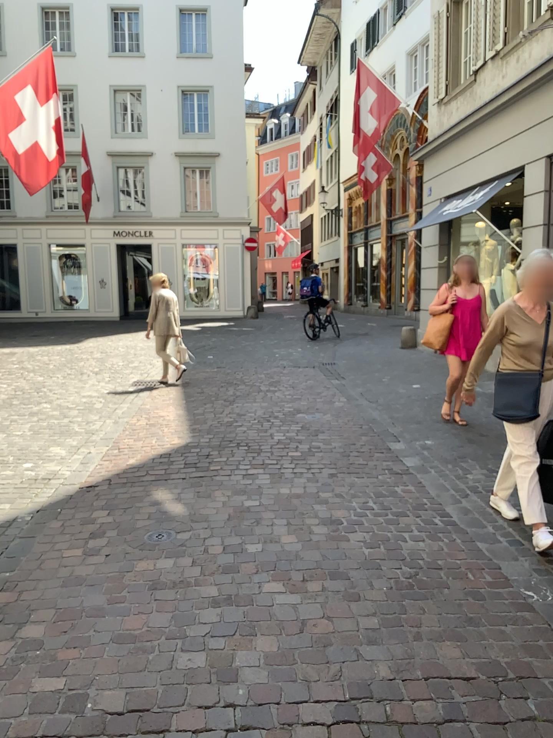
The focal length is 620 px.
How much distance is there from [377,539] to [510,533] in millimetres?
835

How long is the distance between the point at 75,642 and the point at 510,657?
5.88 feet

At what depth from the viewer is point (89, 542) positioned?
11.7ft

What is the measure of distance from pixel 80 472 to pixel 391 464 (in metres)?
2.45

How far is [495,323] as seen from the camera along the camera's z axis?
368 cm

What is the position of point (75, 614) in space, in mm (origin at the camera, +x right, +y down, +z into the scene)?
(-922, 1124, 2816)

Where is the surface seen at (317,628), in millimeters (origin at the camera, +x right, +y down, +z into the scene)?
(168, 1122, 2658)

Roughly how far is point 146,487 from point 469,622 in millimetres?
2485

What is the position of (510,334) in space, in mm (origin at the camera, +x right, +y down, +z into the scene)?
(1352, -189, 3605)

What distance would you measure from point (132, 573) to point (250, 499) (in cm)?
117

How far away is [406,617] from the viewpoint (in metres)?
2.76

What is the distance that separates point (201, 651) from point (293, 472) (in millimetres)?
2289

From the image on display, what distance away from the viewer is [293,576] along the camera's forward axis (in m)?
3.11

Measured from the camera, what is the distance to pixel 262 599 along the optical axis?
2.89 m

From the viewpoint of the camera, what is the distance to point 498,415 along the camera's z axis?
140 inches

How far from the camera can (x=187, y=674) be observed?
93.1 inches

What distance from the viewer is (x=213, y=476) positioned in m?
4.68

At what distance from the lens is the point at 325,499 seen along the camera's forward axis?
13.7 feet
